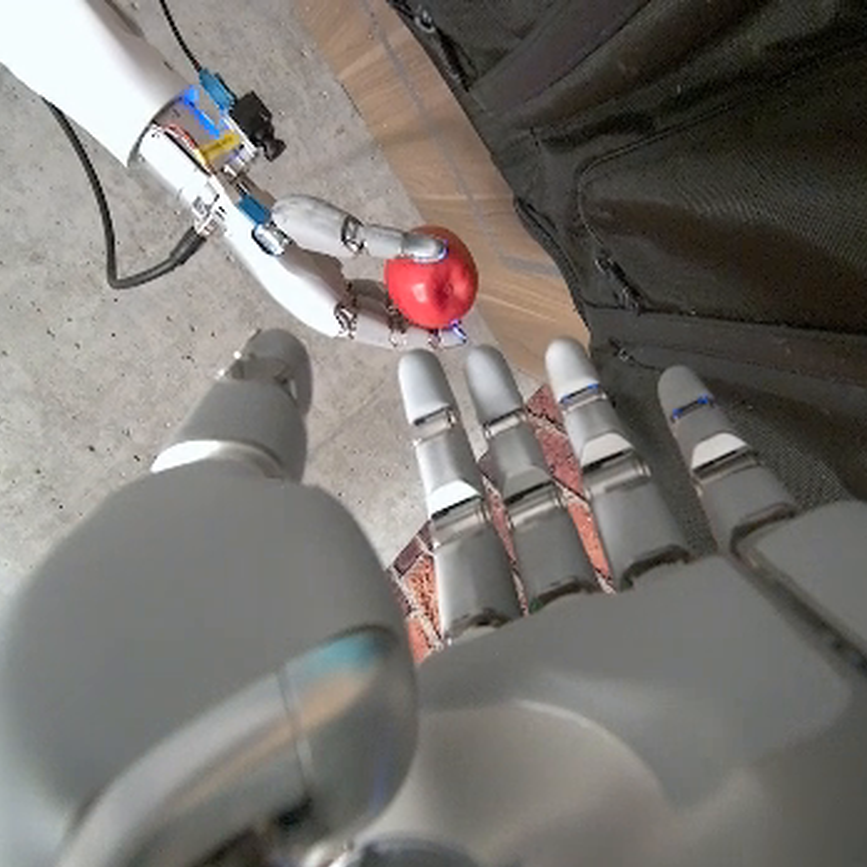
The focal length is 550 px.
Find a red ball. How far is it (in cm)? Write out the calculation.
Position in the image: (429, 285)
Edges: (401, 311), (464, 248)
Size in the image = sqrt((464 - 401)^2 + (311 - 248)^2) = 89 px
Actual size ≈ 6.8 cm
Distance from the camera = focal length * actual size / size in the image = 550 * 6.8 / 89 = 42.0 cm
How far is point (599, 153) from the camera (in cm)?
22.3
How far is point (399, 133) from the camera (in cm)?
76.0
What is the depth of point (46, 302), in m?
0.740
